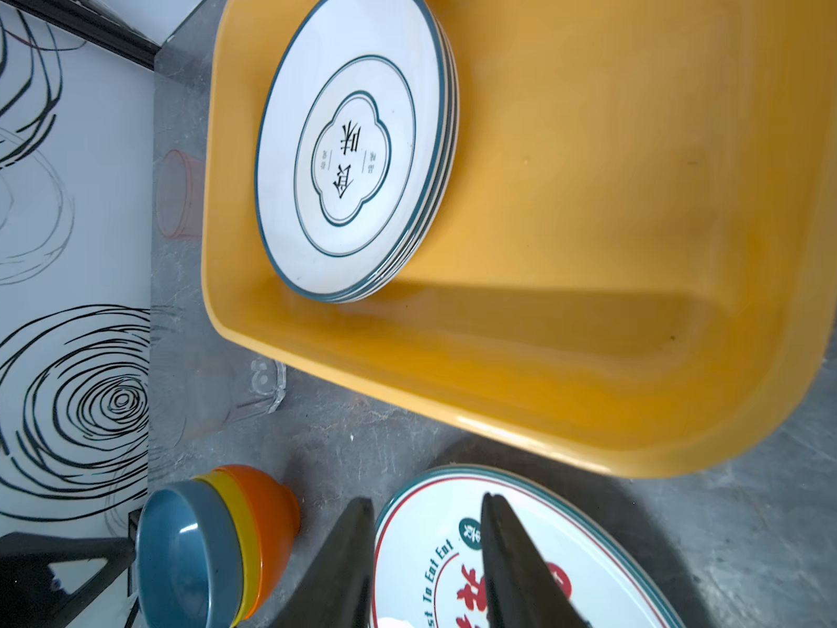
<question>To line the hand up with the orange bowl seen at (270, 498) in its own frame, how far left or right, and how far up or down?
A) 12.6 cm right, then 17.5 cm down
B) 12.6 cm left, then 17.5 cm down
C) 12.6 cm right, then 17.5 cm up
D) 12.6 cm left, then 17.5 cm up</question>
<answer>B</answer>
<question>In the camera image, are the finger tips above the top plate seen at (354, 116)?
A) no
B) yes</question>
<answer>A</answer>
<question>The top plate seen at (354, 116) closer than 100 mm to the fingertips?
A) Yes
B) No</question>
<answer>B</answer>
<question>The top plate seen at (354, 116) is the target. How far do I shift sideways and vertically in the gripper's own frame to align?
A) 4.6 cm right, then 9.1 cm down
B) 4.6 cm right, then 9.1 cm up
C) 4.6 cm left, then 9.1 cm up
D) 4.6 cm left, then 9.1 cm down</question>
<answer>C</answer>
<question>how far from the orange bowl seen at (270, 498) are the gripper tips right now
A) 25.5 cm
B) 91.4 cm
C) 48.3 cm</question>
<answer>A</answer>
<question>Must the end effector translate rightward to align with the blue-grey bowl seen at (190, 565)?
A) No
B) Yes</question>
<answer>A</answer>
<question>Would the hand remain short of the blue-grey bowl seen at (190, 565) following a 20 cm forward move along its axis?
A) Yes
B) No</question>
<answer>B</answer>
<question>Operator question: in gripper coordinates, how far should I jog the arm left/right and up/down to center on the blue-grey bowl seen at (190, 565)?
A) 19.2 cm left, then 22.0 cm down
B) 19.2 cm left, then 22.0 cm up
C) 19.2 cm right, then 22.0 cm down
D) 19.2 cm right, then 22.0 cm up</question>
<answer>A</answer>
